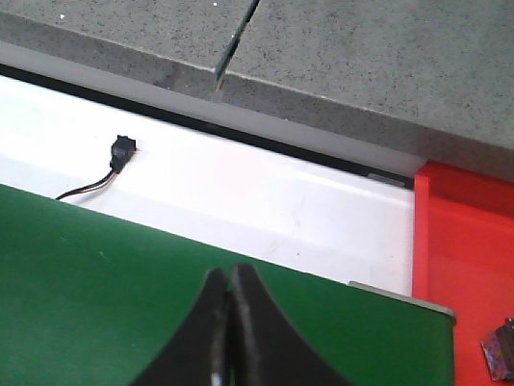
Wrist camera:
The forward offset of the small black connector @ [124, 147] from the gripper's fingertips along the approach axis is 36.9 centimeters.
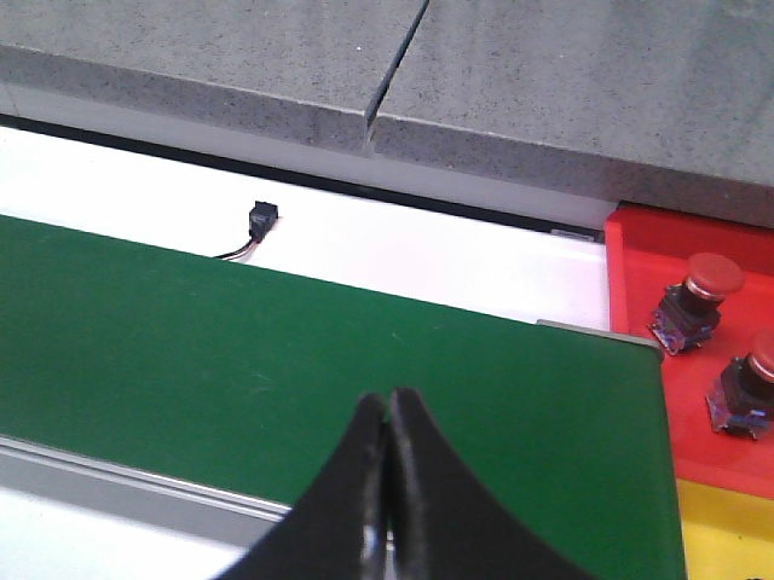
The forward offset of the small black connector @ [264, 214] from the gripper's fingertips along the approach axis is 40.6 centimeters.
